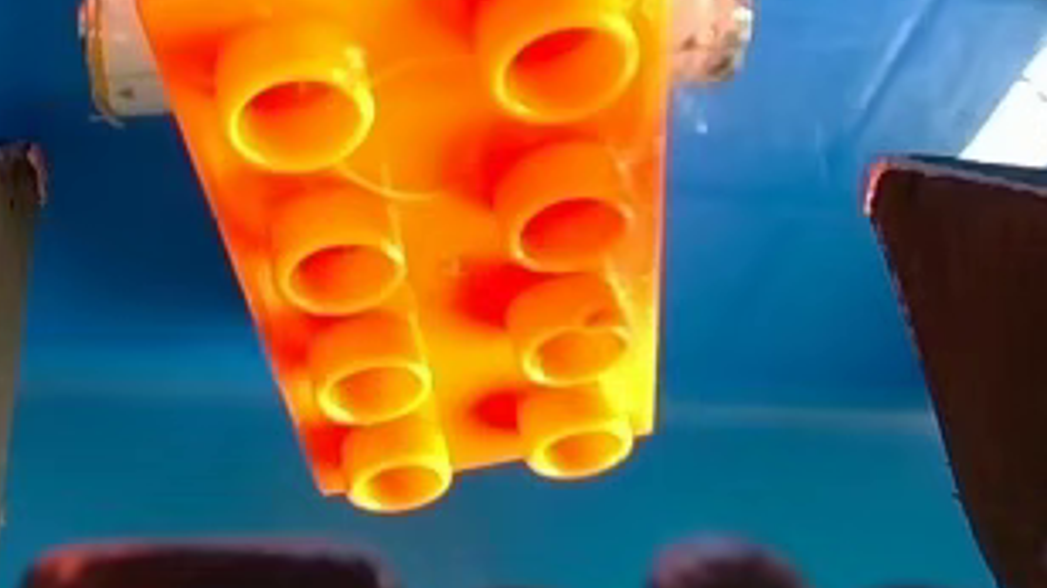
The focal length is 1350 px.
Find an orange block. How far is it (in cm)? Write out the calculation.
Position in the image: (430, 147)
Edges: (219, 218), (666, 131)
Size in the image = √((666 − 219)² + (218 − 131)²) = 455 px
Real size ≈ 3.2 cm
Distance from the camera = focal length × real size ÷ size in the image = 1350 × 3.2 ÷ 455 = 9.5 cm
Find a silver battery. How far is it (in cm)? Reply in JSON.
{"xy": [107, 18], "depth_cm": 8.8}
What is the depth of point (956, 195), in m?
0.102
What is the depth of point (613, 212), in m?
0.098
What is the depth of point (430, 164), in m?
0.094
